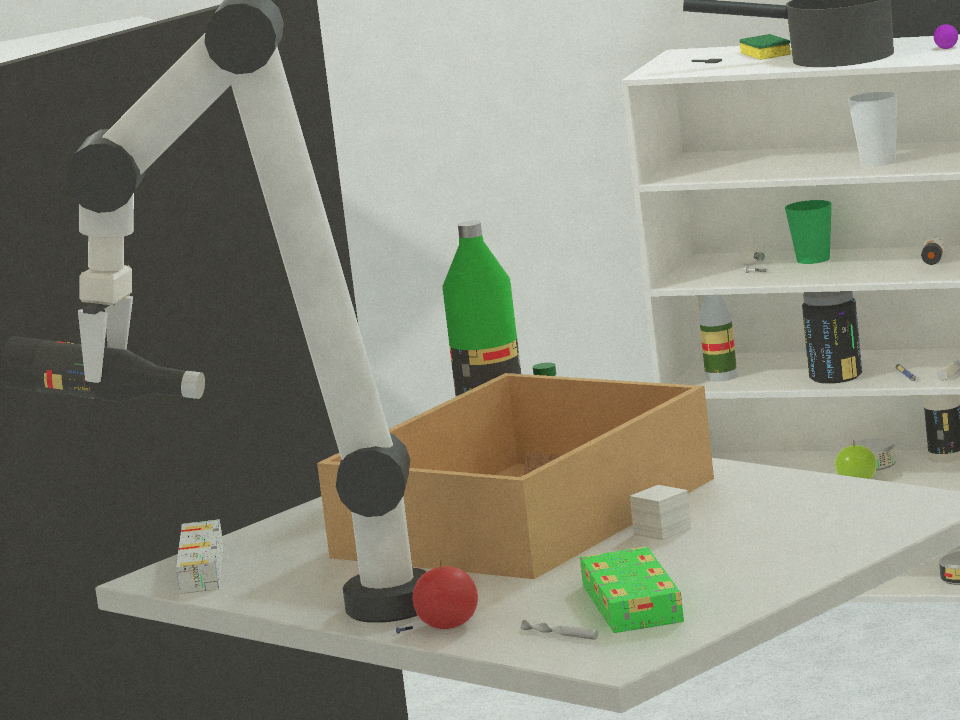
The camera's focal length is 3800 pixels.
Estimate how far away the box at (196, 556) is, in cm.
483.6
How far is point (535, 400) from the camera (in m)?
4.83
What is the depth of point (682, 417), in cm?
465.0
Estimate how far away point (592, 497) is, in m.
4.50
